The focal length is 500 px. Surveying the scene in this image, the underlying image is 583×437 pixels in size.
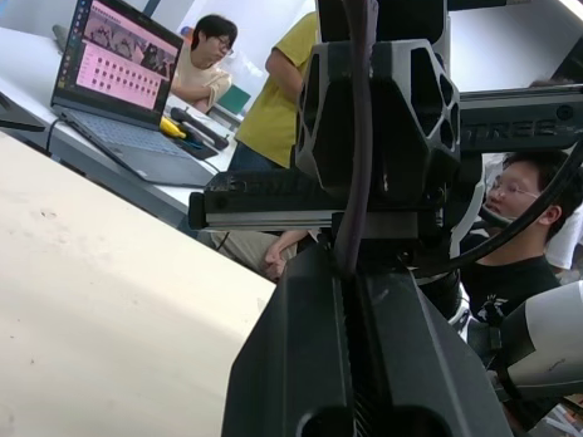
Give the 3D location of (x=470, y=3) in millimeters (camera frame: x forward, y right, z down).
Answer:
(150, 55, -67)

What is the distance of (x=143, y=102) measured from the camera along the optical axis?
1.25 m

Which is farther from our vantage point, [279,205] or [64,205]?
[64,205]

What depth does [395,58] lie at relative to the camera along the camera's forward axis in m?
0.08

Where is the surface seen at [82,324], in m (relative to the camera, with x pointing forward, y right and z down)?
(0.386, -0.162, 0.082)

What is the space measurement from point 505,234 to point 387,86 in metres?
0.08

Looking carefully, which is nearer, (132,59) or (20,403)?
(20,403)

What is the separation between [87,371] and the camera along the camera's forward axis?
13.47 inches

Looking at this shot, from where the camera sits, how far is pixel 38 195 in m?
0.53

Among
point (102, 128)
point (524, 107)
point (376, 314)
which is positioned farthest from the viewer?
point (102, 128)

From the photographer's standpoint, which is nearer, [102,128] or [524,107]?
[524,107]

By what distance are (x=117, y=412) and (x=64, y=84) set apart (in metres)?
0.88

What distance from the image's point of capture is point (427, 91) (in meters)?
0.09

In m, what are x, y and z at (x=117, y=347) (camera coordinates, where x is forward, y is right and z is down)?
(0.386, -0.135, 0.100)

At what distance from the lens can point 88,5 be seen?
0.99 metres

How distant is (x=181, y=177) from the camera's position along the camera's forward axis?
1112mm

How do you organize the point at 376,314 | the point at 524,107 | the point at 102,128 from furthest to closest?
the point at 102,128 > the point at 524,107 > the point at 376,314

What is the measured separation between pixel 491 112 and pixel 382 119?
74 mm

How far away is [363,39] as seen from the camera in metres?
0.07

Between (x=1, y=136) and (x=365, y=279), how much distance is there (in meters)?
0.67

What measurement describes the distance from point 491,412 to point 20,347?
33.8 cm

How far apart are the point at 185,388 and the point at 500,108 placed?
1.092 ft

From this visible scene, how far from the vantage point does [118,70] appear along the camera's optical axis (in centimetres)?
112.7
